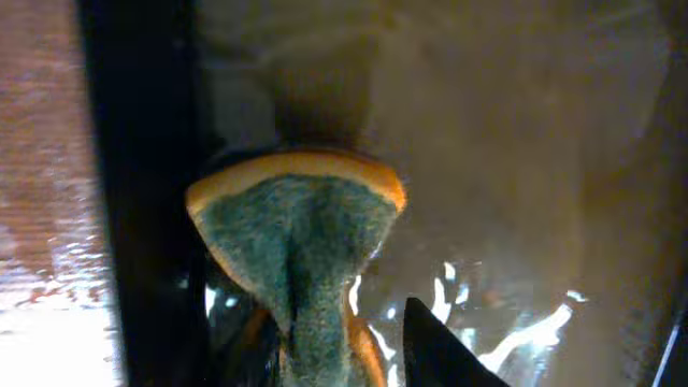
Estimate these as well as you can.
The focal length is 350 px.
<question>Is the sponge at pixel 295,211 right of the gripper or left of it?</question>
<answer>left</answer>
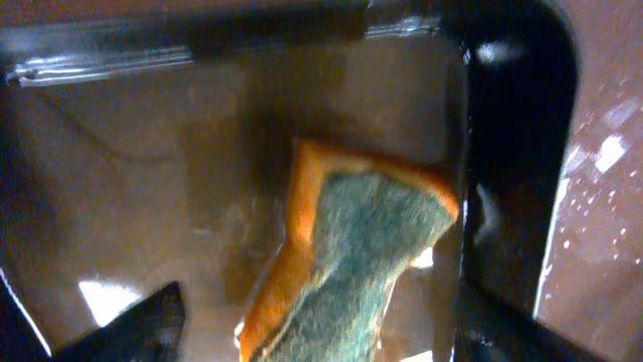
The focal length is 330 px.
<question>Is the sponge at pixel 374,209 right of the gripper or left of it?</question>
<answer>right</answer>
